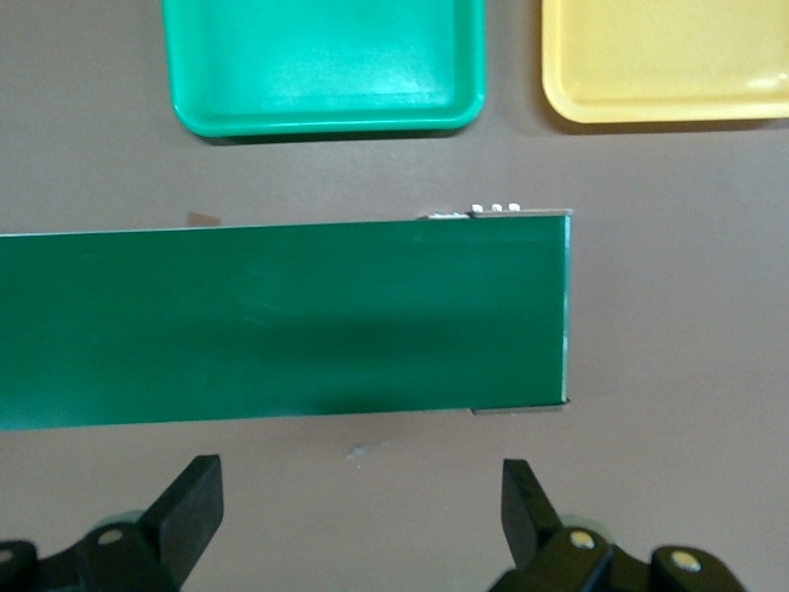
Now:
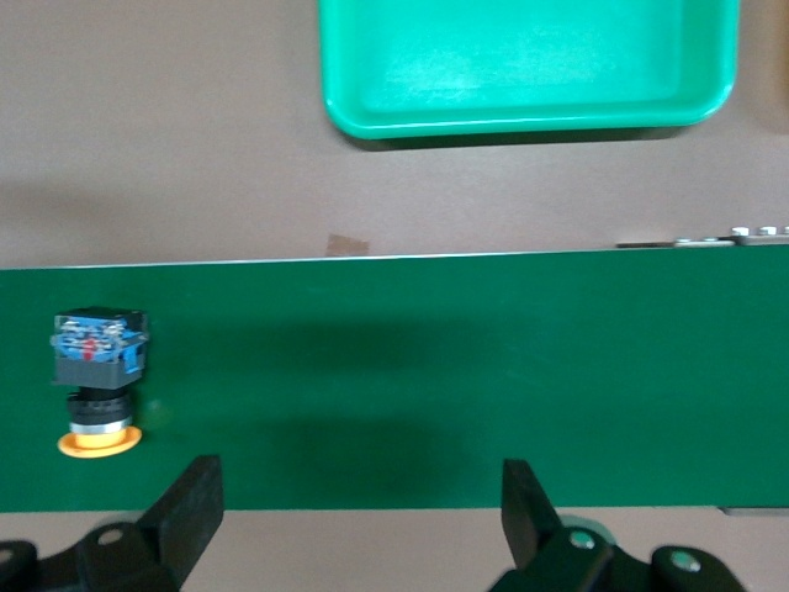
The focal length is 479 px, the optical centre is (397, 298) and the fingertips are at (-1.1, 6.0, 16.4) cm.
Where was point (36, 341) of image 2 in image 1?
out of view
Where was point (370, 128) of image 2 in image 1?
[210, 129]
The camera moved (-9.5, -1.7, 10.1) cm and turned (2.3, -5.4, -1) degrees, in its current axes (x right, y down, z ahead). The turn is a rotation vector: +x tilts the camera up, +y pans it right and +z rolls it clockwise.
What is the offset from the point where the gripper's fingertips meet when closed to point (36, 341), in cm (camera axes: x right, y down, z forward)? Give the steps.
In image 1: out of view, so can't triangulate
Depth ≈ 27.8 cm
Right of the camera ≈ -21.3 cm
Down from the camera ≈ 2.5 cm
Offset = (right, down, depth) - fingertips = (-21.3, 2.5, 27.8) - (-1.1, 6.0, 16.4) = (-20.2, -3.5, 11.4) cm
Between the fingers? no
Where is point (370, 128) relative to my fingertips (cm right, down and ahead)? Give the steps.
In image 1: (210, 129)
Lens distortion: small
Without the rotation = (210, 129) rotated by (-2.3, 5.4, 1) degrees = (265, 152)
Parallax in x = 265 - 370 = -105 px
Pixels from centre = 265 - 397 = -132 px
Depth = (focal length × move right - pixels from centre × move ahead) / parallax = (479 × (-9.5) - (-132) × 10.1) / (-105) = (-4550.5 - (-1333.2)) / (-105) = -3217.3 / (-105) = 30.6 cm
Right of the camera = (x - centre x) × depth / focal length = (370 - 397) × 30.6 / 479 = -1.7 cm
Down from the camera = (y - centre y) × depth / focal length = (128 - 298) × 30.6 / 479 = -10.9 cm
Offset = (right, down, depth) - fingertips = (-1.7, -10.9, 30.6) - (-1.1, 6.0, 16.4) = (-0.6, -16.9, 14.2) cm
Between the fingers? no
